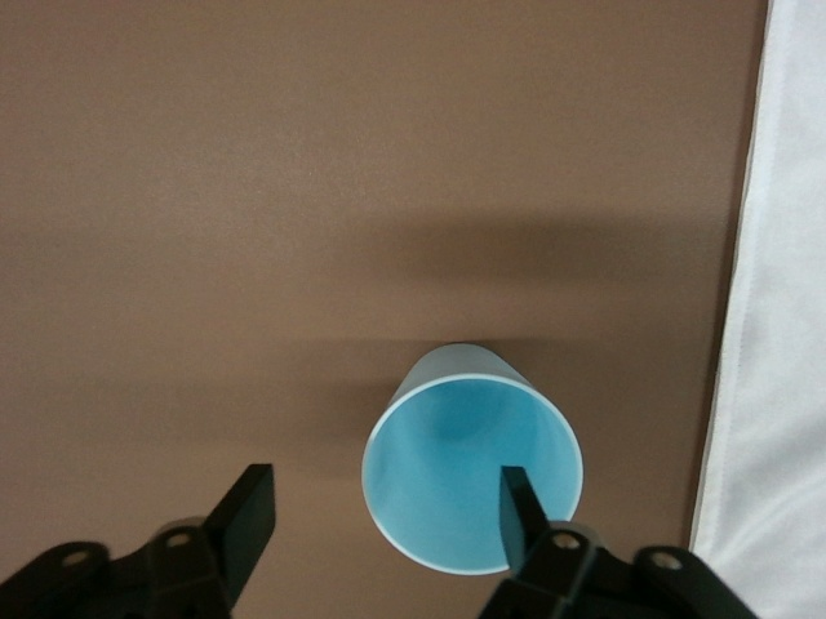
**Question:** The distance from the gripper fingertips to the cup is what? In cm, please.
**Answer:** 9.4 cm

